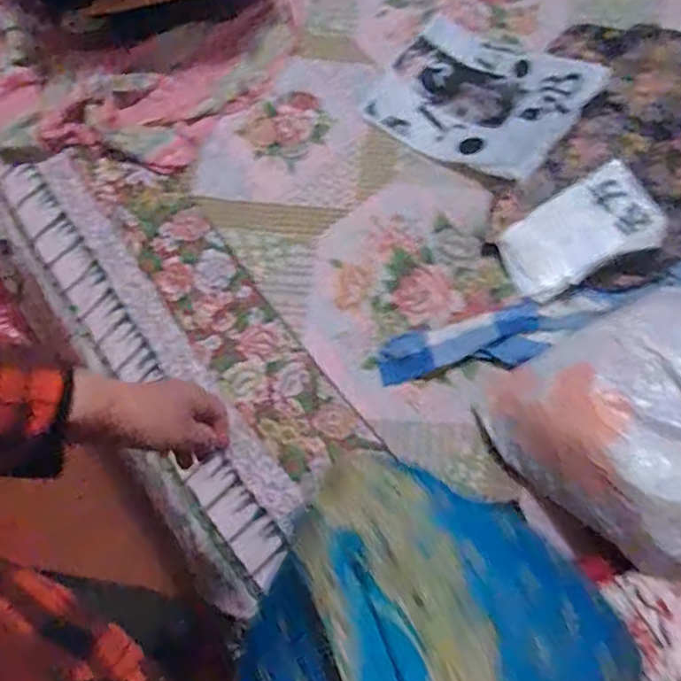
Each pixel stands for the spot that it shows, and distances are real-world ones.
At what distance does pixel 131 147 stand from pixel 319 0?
42.1 centimetres

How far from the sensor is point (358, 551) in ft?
1.154

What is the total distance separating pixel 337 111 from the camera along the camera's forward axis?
1.048 m

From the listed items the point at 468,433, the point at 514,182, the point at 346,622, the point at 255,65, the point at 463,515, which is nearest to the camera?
the point at 346,622

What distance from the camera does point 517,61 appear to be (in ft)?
3.475

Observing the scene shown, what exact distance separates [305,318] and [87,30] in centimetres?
58.4

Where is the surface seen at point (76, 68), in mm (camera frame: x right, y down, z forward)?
(-415, -427, 1005)

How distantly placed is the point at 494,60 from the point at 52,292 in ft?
2.636

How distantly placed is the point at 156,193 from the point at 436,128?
18.01 inches

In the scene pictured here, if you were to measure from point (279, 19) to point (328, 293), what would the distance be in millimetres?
509

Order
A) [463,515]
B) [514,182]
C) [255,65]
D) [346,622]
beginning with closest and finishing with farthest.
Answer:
[346,622] < [463,515] < [514,182] < [255,65]

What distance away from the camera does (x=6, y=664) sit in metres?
0.208

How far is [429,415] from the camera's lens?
2.891 ft

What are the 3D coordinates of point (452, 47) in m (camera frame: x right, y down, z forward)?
(0.190, -0.495, 1.085)

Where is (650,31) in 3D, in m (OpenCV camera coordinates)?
(0.495, -0.494, 1.028)

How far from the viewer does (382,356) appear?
905 mm

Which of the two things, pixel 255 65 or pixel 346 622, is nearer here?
pixel 346 622

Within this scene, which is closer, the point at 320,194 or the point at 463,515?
the point at 463,515

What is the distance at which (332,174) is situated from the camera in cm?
101.7

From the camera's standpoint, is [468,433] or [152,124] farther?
[152,124]

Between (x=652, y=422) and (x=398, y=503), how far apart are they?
449 mm

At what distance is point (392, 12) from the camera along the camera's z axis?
111.5 cm

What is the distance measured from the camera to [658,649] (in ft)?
2.185
